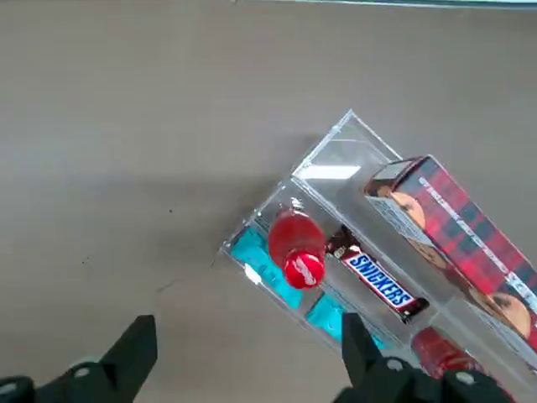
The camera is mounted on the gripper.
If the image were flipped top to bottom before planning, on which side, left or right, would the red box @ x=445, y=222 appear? right
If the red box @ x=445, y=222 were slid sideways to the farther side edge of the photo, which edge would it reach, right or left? left
